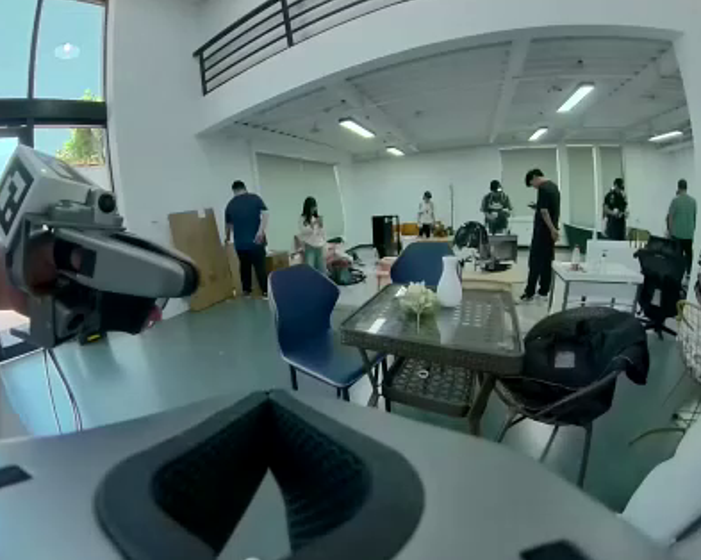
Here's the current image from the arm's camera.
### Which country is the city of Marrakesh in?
Marrakesh is in Morocco.

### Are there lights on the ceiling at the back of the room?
Yes, there are several lights on the ceiling.

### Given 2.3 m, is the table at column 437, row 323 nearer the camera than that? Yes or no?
Yes.

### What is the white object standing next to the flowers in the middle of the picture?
It is a white vase.

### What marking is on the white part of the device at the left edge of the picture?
It has a black and white square marker pattern on it.

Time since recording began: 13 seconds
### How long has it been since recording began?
It has been 13 seconds since recording began.

